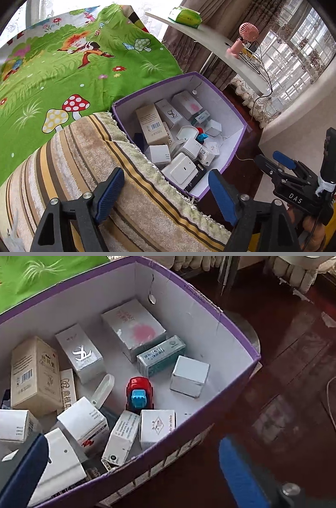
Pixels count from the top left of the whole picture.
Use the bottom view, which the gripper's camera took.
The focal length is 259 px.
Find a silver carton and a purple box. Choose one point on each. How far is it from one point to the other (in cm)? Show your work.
Silver carton: pixel (79, 354), depth ~ 35.9 cm
Purple box: pixel (198, 298), depth ~ 31.3 cm
Offset in the image plane ~ 17.2 cm
Depth offset = 35.9 - 31.3 = 4.6 cm
Straight-line distance = sqrt(offset in the image plane**2 + depth offset**2) = sqrt(17.2**2 + 4.6**2) = 17.8 cm
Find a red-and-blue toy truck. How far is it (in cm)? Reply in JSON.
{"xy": [140, 394], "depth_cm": 31.0}
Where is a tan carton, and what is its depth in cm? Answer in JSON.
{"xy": [36, 375], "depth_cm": 30.5}
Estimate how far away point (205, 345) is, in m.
0.342
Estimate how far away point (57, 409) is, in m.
0.328
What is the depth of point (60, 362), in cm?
38.4
